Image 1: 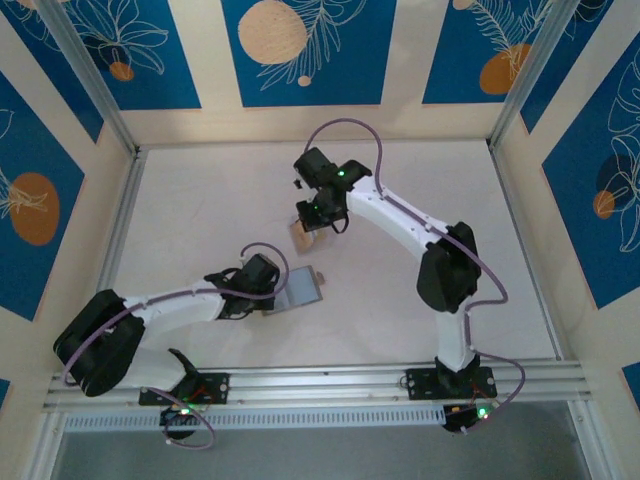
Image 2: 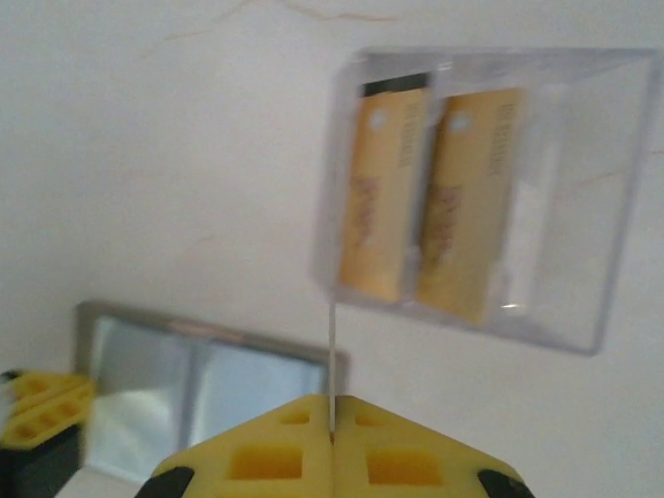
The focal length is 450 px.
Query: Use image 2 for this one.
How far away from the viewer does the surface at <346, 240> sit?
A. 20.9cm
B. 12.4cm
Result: A.
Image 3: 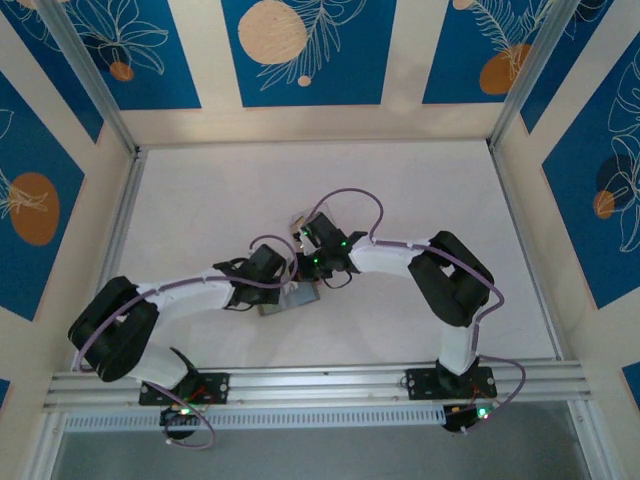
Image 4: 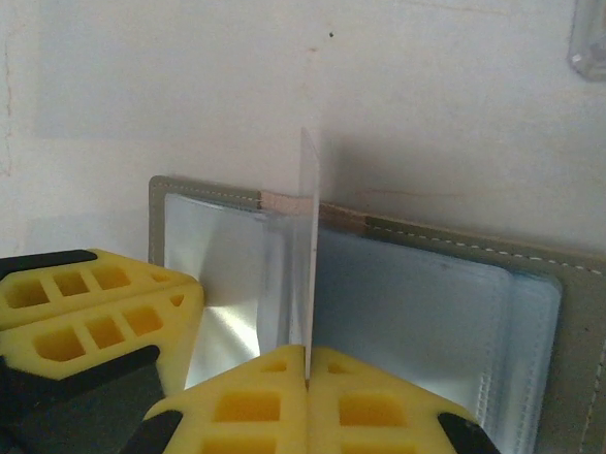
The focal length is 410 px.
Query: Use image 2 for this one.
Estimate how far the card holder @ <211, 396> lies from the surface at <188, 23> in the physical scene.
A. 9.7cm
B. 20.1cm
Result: B.
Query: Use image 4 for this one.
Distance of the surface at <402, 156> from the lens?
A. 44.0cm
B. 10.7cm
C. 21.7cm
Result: B.
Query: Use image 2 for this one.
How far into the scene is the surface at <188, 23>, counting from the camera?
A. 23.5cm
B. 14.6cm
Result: A.
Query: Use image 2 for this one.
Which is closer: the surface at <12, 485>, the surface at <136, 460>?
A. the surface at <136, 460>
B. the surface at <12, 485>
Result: B.
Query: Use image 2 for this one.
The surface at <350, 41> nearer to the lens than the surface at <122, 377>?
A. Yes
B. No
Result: A.
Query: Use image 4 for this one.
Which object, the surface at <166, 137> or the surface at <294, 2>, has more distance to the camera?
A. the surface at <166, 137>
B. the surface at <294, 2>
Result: A.
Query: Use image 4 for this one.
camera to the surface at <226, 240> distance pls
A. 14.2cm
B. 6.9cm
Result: A.
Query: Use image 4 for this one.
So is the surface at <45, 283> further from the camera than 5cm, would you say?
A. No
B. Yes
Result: B.
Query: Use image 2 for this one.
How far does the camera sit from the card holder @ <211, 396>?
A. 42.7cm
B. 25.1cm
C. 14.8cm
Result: B.
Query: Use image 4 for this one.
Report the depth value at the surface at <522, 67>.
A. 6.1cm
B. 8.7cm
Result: B.
